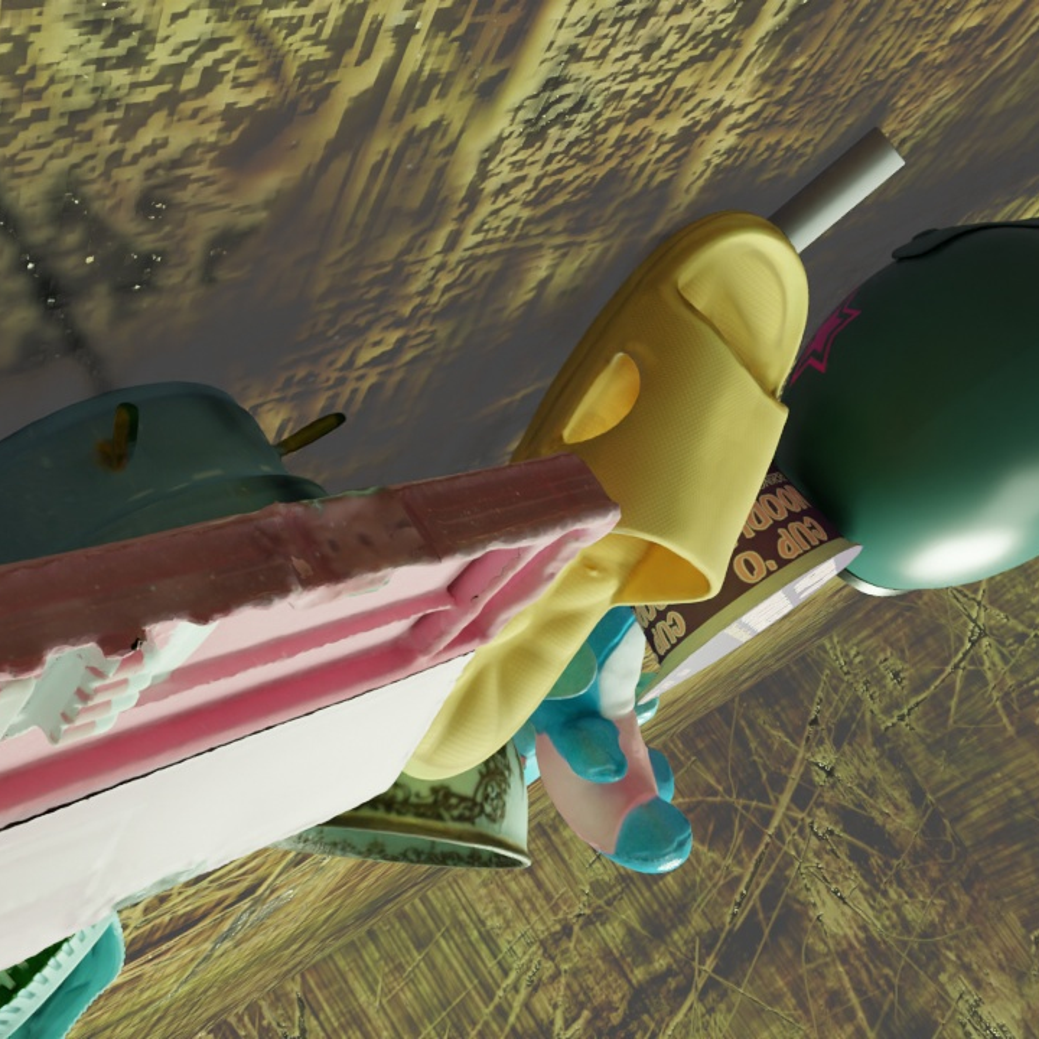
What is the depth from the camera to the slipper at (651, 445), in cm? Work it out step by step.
Edge pixels: (698, 222), (479, 764)
Real size across the line of sight ≈ 23.2 cm
Apparent size = √((698 − 479)² + (764 − 222)²) = 585 px
Focal length ≈ 1320 px
Distance from the camera = focal length × real size ÷ apparent size = 1320 × 23.2 ÷ 585 = 52.3 cm
